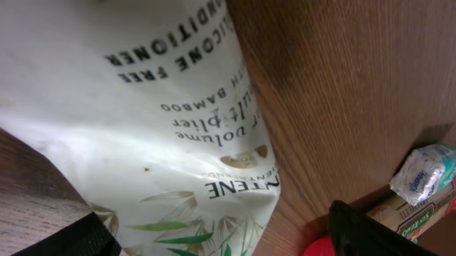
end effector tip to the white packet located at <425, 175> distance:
227 mm.
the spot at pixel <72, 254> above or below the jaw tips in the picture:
Below.
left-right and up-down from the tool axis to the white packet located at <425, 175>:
Right: 189 mm and down: 61 mm.
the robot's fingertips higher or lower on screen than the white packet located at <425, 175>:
Lower.
